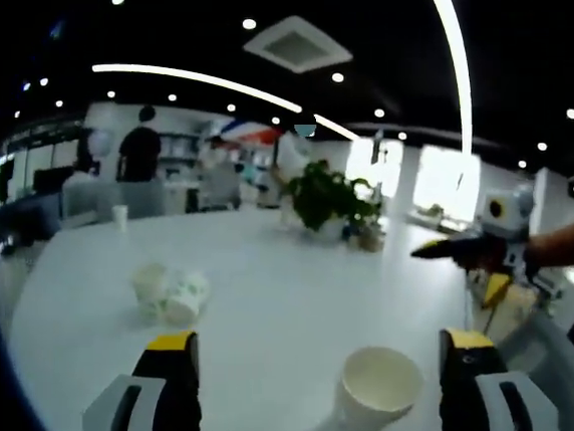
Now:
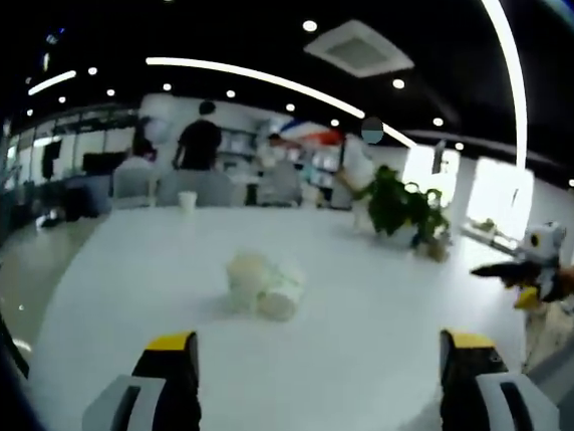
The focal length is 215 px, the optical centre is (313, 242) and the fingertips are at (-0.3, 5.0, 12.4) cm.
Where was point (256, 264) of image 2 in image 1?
[156, 274]
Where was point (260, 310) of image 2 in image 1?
[168, 320]
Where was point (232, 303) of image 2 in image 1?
[141, 315]
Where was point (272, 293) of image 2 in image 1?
[172, 303]
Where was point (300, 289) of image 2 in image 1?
[201, 296]
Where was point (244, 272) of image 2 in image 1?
[145, 284]
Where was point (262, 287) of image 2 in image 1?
[163, 297]
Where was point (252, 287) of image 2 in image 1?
[154, 298]
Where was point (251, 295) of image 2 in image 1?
[155, 306]
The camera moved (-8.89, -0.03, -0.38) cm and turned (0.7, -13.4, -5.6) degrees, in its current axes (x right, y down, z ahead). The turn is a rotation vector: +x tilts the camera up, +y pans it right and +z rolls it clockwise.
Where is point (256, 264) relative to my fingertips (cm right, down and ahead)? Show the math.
Same point in image 1: (156, 274)
Lens distortion: too large to triangulate
Depth ≈ 30.7 cm
Right of the camera ≈ -8.5 cm
Down from the camera ≈ 3.3 cm
Offset = (right, down, depth) - fingertips = (-8.5, 3.3, 30.7) - (-0.3, 5.0, 12.4) = (-8.2, -1.7, 18.3) cm
Would the fingertips close on that exact spot? no
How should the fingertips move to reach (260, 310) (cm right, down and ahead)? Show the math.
Same point in image 1: (168, 320)
Lens distortion: too large to triangulate
Depth ≈ 31.2 cm
Right of the camera ≈ -8.2 cm
Down from the camera ≈ 10.6 cm
Offset = (right, down, depth) - fingertips = (-8.2, 10.6, 31.2) - (-0.3, 5.0, 12.4) = (-7.9, 5.6, 18.8) cm
Would the fingertips close on that exact spot? no
